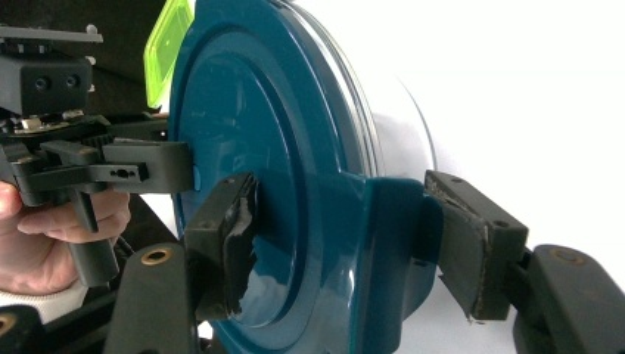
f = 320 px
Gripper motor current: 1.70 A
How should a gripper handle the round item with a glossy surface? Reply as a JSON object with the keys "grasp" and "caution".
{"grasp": "Close the jaws on the protruding tab at the rim", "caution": "Grip firmly but move slowly, since the smooth surface may slip"}
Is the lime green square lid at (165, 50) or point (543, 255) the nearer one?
Point (543, 255)
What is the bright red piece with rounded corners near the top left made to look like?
The piece near the top left is lime green, not red.
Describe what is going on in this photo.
Black gripper jaws are positioned around the protruding tab of a round, glossy teal object on a white surface. A person's hand is at the left beside the black gripper mechanism, and a lime green piece lies near the top left.
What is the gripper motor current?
1.70 A
